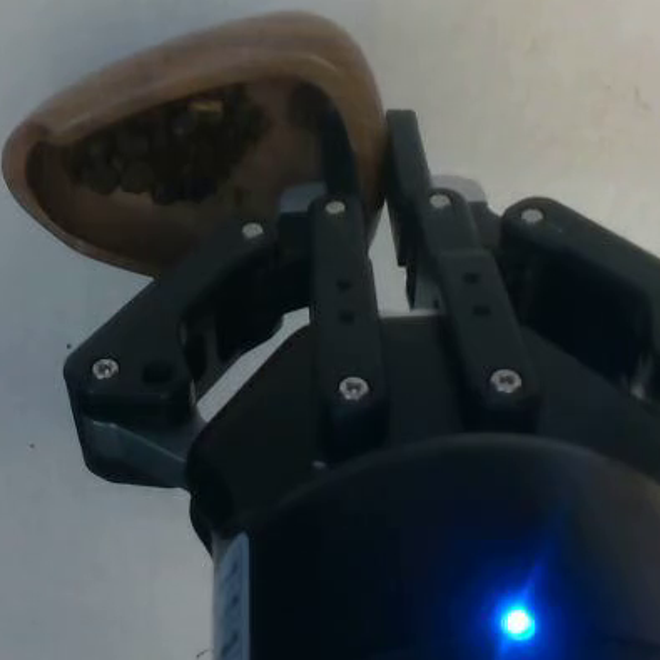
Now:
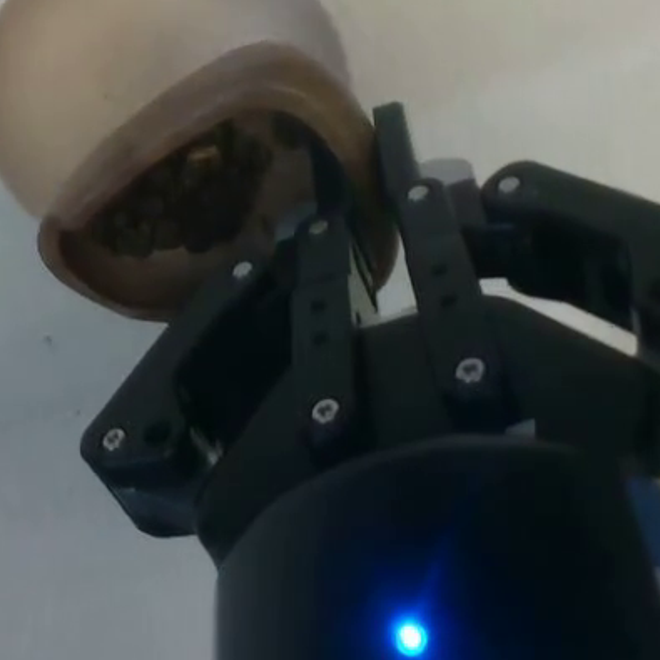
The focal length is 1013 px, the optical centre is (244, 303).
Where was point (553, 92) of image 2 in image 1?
out of view
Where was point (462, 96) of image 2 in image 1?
out of view
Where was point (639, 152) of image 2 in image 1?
out of view
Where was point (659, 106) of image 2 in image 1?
out of view
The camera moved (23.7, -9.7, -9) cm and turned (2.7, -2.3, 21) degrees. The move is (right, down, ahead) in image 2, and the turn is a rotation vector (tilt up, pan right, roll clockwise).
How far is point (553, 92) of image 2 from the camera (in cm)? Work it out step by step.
In image 1: out of view, so can't triangulate
Estimated depth: about 37.6 cm
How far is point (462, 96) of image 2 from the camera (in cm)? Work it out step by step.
In image 1: out of view, so can't triangulate
Estimated depth: about 37.6 cm
